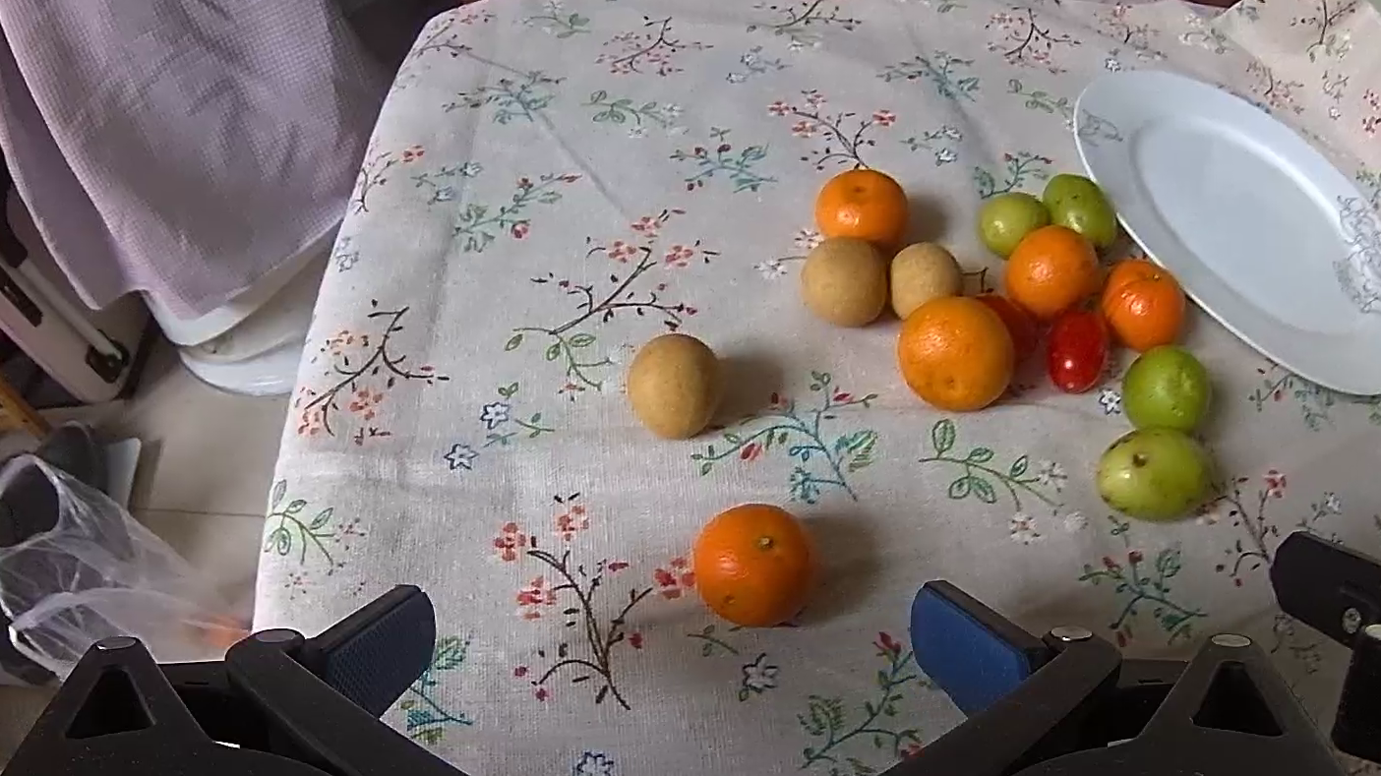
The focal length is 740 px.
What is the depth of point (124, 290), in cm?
52.4
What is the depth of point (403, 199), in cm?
27.2
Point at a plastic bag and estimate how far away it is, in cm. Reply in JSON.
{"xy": [74, 570], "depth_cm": 39.0}
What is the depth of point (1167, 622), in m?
0.167
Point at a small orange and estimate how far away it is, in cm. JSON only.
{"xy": [861, 203], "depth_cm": 22.9}
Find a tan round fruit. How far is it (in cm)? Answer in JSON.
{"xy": [675, 376], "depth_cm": 19.5}
